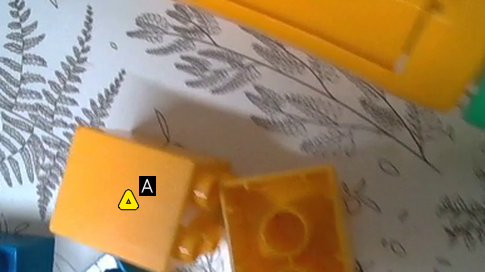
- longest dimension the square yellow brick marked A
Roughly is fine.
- Roughly 0.05 m
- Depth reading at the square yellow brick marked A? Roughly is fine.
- Roughly 0.13 m
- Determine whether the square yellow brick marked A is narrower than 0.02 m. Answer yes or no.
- No
